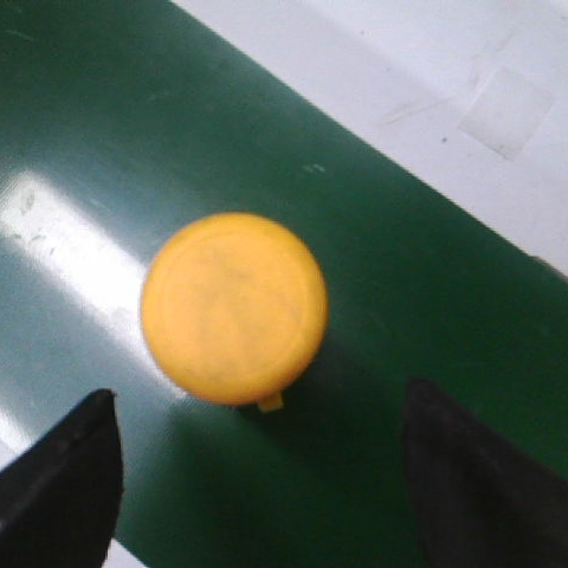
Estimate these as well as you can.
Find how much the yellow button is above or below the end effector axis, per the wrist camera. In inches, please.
0.9 up
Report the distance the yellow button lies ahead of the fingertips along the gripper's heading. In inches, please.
0.5
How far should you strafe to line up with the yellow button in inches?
0.3 left
